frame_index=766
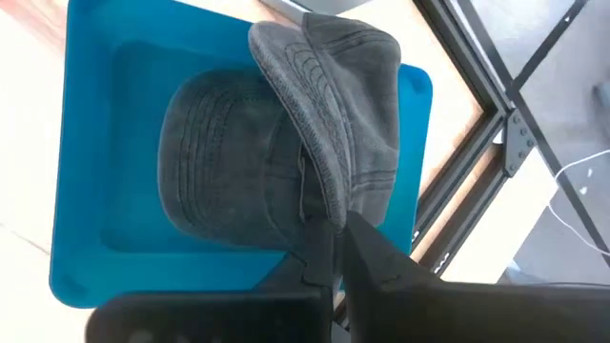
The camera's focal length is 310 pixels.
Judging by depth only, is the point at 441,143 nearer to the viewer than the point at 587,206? Yes.
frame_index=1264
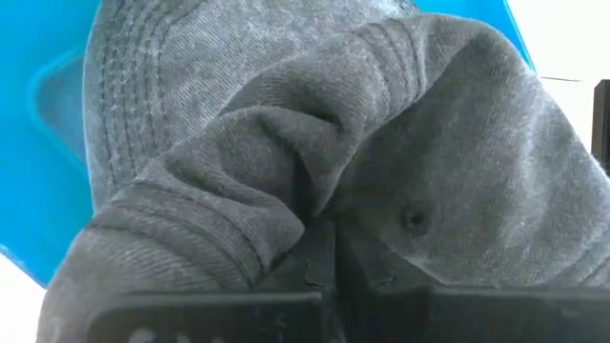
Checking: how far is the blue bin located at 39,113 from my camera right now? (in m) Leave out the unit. 0.137
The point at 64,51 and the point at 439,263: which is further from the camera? point at 64,51
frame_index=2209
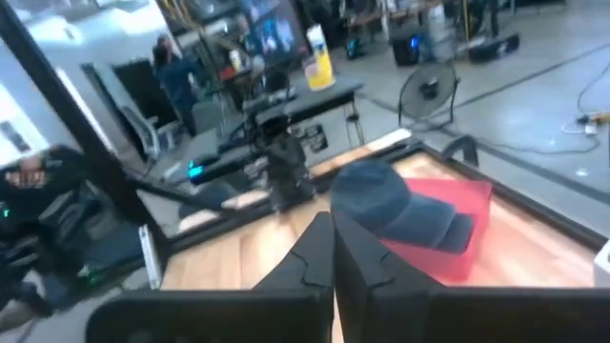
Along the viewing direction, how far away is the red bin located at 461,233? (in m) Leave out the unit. 0.494
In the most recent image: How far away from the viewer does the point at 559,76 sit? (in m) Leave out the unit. 2.909
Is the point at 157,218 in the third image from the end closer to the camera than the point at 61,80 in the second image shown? No.
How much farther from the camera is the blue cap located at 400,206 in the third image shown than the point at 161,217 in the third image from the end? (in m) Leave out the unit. 0.274
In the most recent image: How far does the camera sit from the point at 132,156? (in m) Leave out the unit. 4.808
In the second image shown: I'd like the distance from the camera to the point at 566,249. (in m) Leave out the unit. 0.108
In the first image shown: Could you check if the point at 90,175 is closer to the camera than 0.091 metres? No.
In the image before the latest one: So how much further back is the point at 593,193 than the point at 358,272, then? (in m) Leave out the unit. 0.039
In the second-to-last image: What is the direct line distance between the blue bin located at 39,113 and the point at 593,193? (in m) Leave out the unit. 0.224
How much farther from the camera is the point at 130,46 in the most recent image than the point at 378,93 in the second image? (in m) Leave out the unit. 4.299
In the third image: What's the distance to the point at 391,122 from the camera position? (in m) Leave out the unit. 3.193
